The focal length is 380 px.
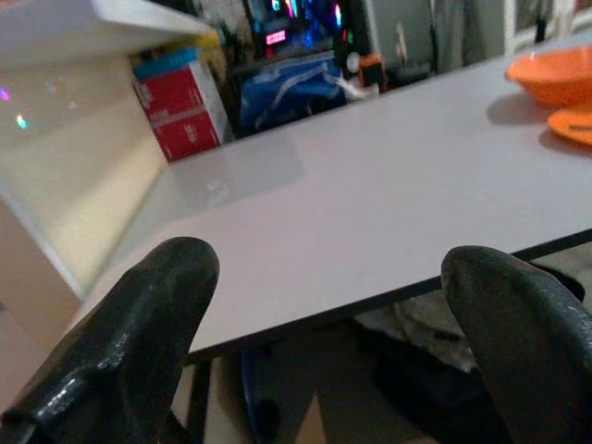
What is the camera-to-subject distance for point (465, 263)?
9.2 cm

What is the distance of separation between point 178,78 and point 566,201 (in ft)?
2.56

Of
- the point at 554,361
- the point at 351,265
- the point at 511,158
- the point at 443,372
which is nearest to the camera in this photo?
the point at 554,361

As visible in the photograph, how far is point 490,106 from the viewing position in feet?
2.04

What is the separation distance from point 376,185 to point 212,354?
0.29m

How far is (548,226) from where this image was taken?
0.33 m

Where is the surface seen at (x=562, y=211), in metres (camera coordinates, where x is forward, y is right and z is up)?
(0.337, 0.237, 0.011)

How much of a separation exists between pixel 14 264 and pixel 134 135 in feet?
1.45

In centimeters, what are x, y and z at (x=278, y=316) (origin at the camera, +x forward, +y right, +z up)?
(32.5, -1.8, -8.0)

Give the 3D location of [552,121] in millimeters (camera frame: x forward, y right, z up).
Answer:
(477, 322, 130)

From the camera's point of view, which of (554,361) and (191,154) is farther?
(191,154)

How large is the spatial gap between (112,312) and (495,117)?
0.63 metres

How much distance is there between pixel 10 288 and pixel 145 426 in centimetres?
44.6

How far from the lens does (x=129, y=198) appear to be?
66.3cm

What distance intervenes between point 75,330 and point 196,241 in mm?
37

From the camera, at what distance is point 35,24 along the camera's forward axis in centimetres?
33.3

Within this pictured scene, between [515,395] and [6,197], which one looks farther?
[6,197]

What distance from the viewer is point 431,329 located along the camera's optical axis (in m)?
0.82

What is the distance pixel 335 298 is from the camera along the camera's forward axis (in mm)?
325

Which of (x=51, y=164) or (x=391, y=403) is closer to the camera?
(x=51, y=164)

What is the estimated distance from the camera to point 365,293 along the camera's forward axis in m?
0.32

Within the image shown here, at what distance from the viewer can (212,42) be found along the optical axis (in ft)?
3.12

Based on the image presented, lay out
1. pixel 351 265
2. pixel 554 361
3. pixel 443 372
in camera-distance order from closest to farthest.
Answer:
pixel 554 361, pixel 351 265, pixel 443 372
